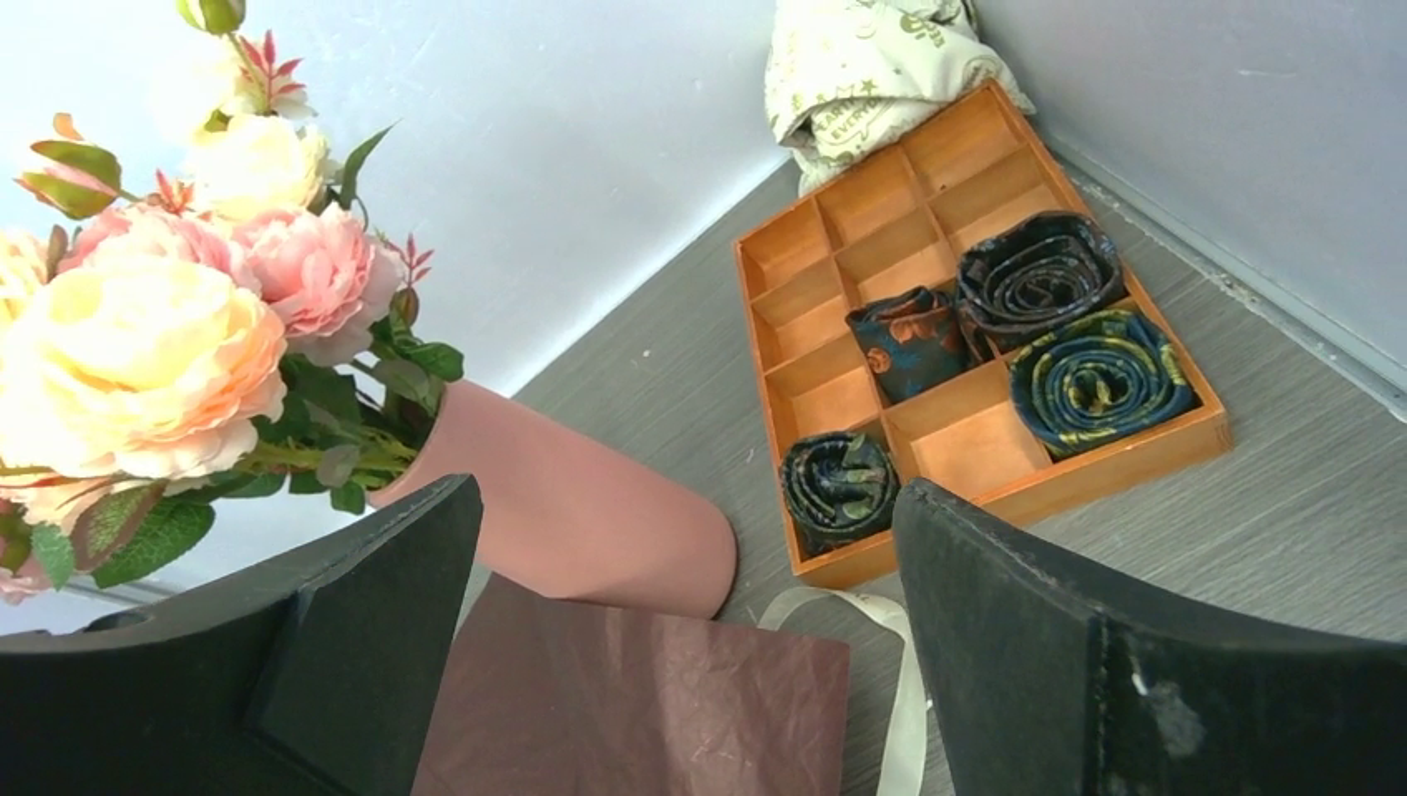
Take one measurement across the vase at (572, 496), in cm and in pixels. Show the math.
Physical size ≈ 10.4 cm
Edge pixels: (527, 588), (599, 444)
Size in the image = √((599 - 527)² + (588 - 444)²) = 161 px
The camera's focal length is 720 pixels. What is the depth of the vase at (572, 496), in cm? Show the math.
Depth = focal length · physical size / size in the image = 720 · 10.4 / 161 = 46.5 cm
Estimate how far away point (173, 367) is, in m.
0.21
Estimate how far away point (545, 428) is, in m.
0.45
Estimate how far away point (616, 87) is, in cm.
70.4
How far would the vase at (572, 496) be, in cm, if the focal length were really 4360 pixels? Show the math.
Depth = focal length · physical size / size in the image = 4360 · 10.4 / 161 = 281.6 cm
